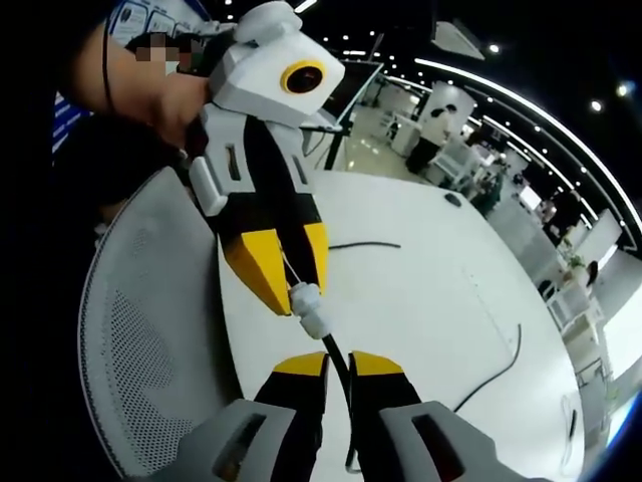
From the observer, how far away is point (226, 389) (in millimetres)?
204

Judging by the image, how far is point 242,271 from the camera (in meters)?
0.10

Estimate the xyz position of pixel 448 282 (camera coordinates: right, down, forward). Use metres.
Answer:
(0.295, 0.082, 0.464)

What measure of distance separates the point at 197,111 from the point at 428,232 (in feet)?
2.07

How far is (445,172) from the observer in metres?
2.49

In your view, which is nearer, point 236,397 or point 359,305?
point 236,397

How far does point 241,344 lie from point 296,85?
0.29 metres

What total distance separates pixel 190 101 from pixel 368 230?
1.488 ft

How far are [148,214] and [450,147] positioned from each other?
320.9 centimetres

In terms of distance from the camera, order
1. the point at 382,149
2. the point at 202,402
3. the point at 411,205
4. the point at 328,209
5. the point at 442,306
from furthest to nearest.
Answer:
the point at 382,149 → the point at 411,205 → the point at 328,209 → the point at 442,306 → the point at 202,402

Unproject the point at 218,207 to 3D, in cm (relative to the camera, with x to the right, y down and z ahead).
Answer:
(-5.3, -2.0, 9.0)

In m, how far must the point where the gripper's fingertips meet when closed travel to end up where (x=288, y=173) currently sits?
0.11

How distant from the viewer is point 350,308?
339 mm

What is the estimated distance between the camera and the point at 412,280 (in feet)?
1.41

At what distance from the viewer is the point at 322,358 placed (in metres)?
0.09

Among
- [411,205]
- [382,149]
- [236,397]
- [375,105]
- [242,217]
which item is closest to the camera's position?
[242,217]

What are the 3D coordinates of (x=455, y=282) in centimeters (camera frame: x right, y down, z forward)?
(32.3, 8.5, 47.3)

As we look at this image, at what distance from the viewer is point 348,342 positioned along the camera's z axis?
11.61 inches

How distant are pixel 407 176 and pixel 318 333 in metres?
3.43

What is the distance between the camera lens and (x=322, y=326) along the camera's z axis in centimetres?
10.7

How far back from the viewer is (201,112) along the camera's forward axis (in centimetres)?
8.5

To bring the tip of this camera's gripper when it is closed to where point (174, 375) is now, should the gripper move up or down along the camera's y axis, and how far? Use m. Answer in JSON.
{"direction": "down", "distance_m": 0.079}

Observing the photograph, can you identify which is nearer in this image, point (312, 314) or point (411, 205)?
point (312, 314)

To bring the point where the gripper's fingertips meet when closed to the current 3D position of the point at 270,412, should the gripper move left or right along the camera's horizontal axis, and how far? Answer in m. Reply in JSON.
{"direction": "left", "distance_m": 0.022}

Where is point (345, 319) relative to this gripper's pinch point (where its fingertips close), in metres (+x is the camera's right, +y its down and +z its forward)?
(0.020, 0.049, 0.196)

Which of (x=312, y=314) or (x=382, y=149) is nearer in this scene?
(x=312, y=314)

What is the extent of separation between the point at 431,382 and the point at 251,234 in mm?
360
